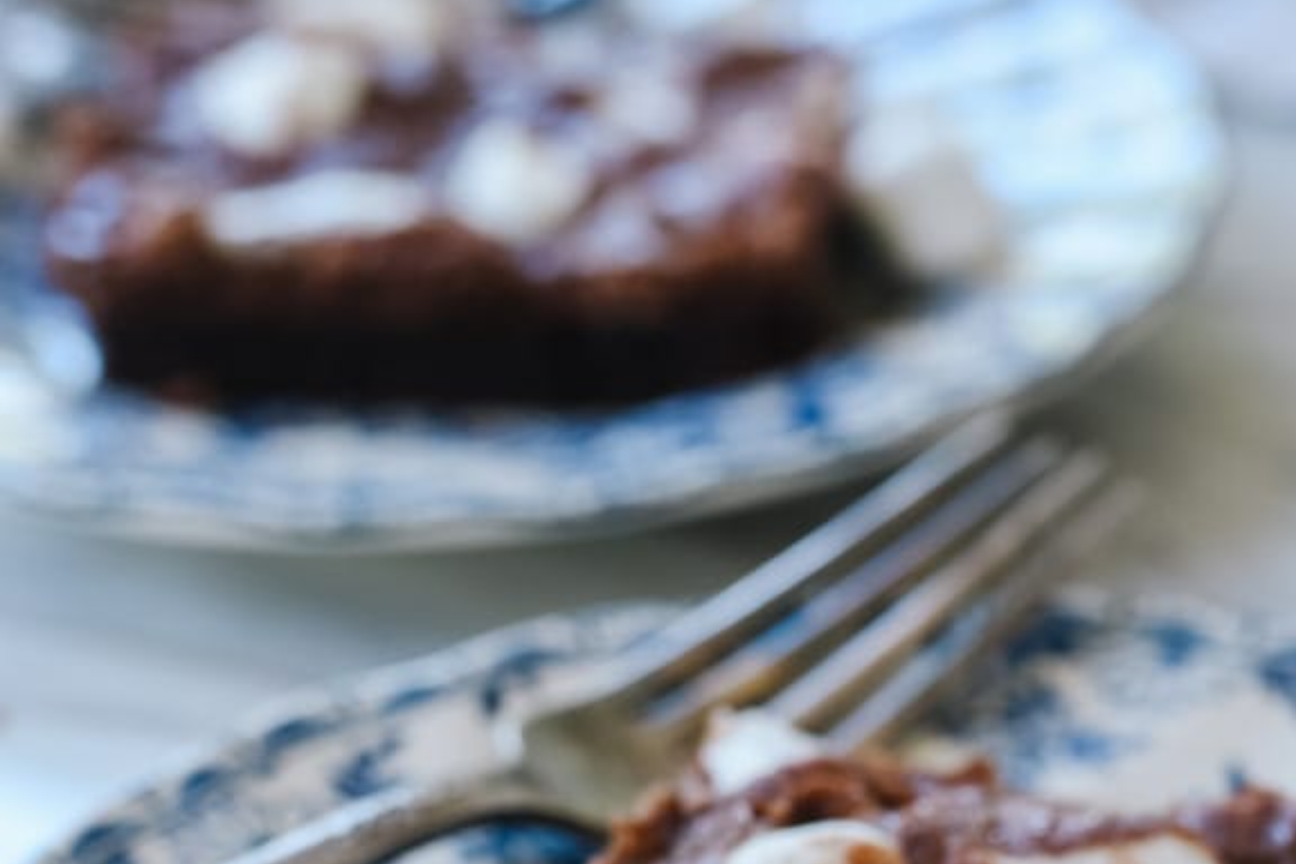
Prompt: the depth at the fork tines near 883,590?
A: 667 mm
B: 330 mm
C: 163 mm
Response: B

